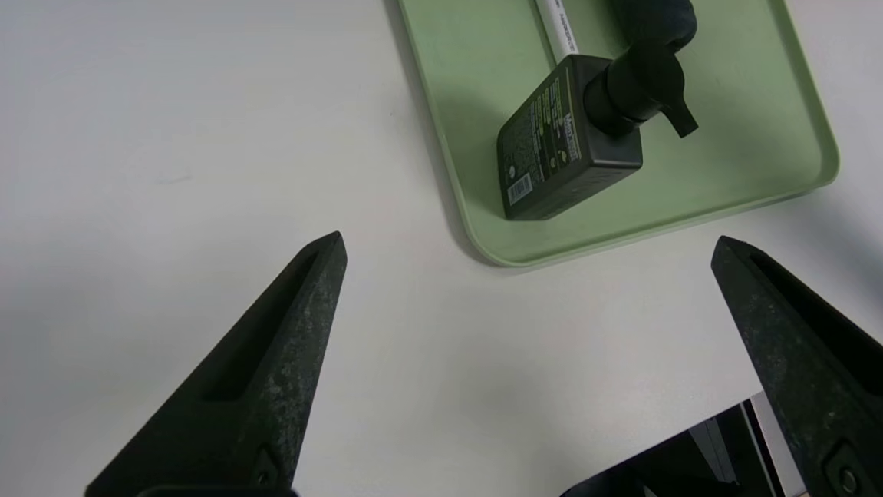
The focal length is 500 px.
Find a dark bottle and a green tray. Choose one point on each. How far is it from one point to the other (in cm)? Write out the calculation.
Dark bottle: at (568, 137), depth ~ 24.9 cm
Green tray: at (758, 157), depth ~ 43.0 cm
Difference in the image plane ~ 19.8 cm
Depth difference = 43.0 - 24.9 = 18.1 cm
Straight-line distance = sqrt(difference in the image plane**2 + depth difference**2) = sqrt(19.8**2 + 18.1**2) = 26.8 cm
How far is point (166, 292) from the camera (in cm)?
25.2
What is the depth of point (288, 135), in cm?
28.9
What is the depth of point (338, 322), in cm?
28.0
